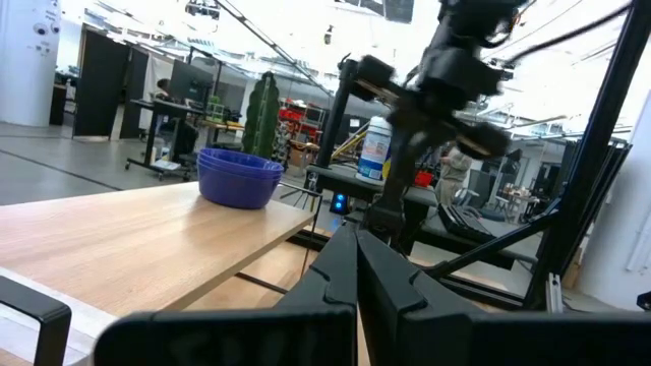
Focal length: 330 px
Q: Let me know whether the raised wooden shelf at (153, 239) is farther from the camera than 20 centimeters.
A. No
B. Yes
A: B. Yes
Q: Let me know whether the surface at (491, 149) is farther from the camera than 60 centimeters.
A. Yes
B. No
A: B. No
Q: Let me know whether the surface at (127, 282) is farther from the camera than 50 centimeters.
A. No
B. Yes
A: A. No
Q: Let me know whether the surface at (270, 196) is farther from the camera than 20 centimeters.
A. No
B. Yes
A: B. Yes
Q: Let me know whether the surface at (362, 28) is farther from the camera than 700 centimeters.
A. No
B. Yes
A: A. No
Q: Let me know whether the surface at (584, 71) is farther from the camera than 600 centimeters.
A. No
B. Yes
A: A. No
